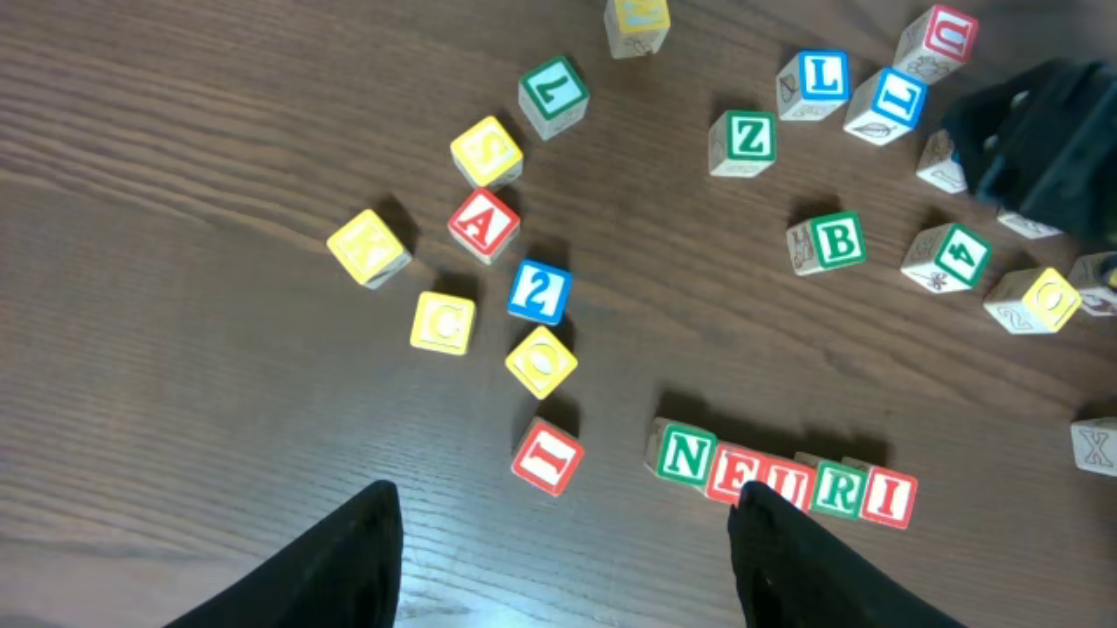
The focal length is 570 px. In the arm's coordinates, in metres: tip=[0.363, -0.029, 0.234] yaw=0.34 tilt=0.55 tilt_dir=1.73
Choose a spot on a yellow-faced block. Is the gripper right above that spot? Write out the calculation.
Yellow-faced block: at (541, 363)
Where the gripper would land: (514, 407)
Error right in the image ≈ 0.013 m
Error up in the image ≈ 0.026 m
Image right, in the arm's axes = (cos(yaw), sin(yaw)) = (cos(0.34), sin(0.34)) = (0.943, 0.333)
Image up, in the arm's axes = (-sin(yaw), cos(yaw)) = (-0.333, 0.943)
Move = error right × image right + error up × image up = 0.013 × (0.943, 0.333) + 0.026 × (-0.333, 0.943) = (0.004, 0.029) m
Target = tip + move = (0.363, -0.029) + (0.004, 0.029) = (0.367, 0.000) m
Distance to move = √(0.004² + 0.029²) = 0.029 m
Lined up (within 0.02 m)? 0.029 ≥ 0.02, so no
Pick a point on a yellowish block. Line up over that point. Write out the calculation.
Yellowish block: at (486, 150)
Where the gripper would land: (514, 407)
Error right in the image ≈ -0.019 m
Error up in the image ≈ 0.142 m
Image right, in the arm's axes = (cos(yaw), sin(yaw)) = (cos(0.34), sin(0.34)) = (0.943, 0.333)
Image up, in the arm's axes = (-sin(yaw), cos(yaw)) = (-0.333, 0.943)
Move = error right × image right + error up × image up = -0.019 × (0.943, 0.333) + 0.142 × (-0.333, 0.943) = (-0.065, 0.128) m
Target = tip + move = (0.363, -0.029) + (-0.065, 0.128) = (0.298, 0.099) m
Distance to move = √((-0.065)² + 0.128²) = 0.144 m
Lined up to begin with (within 0.02 m)? 0.144 ≥ 0.02, so no
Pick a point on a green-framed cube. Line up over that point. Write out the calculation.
Green-framed cube: at (552, 88)
Where the gripper would land: (514, 407)
Error right in the image ≈ 0.017 m
Error up in the image ≈ 0.180 m
Image right, in the arm's axes = (cos(yaw), sin(yaw)) = (cos(0.34), sin(0.34)) = (0.943, 0.333)
Image up, in the arm's axes = (-sin(yaw), cos(yaw)) = (-0.333, 0.943)
Move = error right × image right + error up × image up = 0.017 × (0.943, 0.333) + 0.180 × (-0.333, 0.943) = (-0.044, 0.175) m
Target = tip + move = (0.363, -0.029) + (-0.044, 0.175) = (0.319, 0.146) m
Distance to move = √((-0.044)² + 0.175²) = 0.180 m
Lined up to begin with (within 0.02 m)? 0.180 ≥ 0.02, so no
